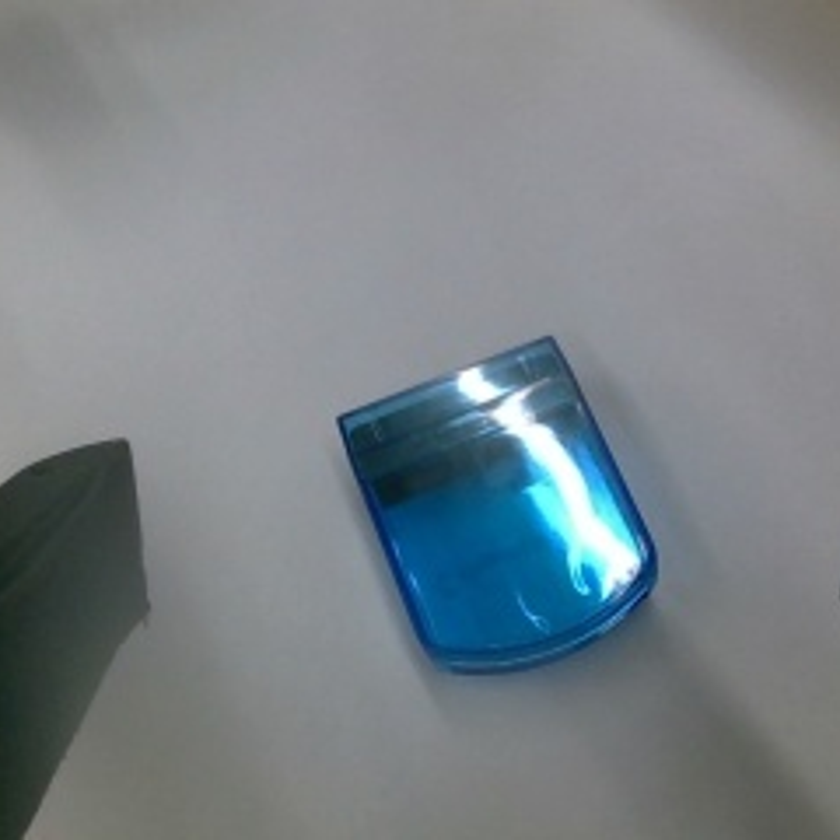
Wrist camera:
What's the grasp width for the blue box seen at (495, 526)? Use inches. Reply in plain English.
Answer: About 1.9 inches, judging by the image.
